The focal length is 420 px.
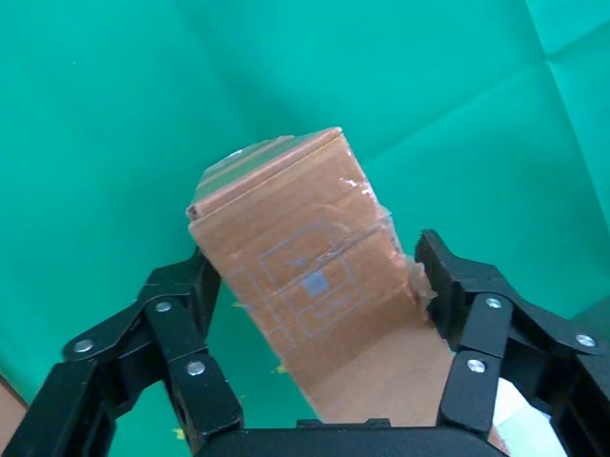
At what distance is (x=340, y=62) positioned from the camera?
335 millimetres

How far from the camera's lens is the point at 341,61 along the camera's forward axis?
33.5 cm

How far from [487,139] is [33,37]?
37.2 cm

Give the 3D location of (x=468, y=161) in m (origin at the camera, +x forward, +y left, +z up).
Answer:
(0.386, -0.150, 0.062)

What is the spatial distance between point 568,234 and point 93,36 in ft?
1.540

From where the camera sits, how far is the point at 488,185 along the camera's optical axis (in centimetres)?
39.8

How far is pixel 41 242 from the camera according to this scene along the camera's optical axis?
0.315 metres

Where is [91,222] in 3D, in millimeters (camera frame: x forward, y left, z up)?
(321, 169, 5)

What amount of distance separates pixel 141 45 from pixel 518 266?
404mm

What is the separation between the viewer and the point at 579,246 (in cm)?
44.3

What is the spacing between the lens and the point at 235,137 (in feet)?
1.085

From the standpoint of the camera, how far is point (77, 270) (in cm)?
32.7

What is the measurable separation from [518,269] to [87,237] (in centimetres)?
41.0

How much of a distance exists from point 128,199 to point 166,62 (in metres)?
0.108

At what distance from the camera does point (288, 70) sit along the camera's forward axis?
0.327m

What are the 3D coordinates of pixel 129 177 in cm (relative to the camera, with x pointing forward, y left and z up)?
(31.9, 13.7, 4.0)

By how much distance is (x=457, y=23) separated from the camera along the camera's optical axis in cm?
34.9

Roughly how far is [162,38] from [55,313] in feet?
0.769

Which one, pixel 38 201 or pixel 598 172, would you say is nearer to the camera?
pixel 38 201

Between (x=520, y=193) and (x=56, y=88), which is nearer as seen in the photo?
(x=56, y=88)
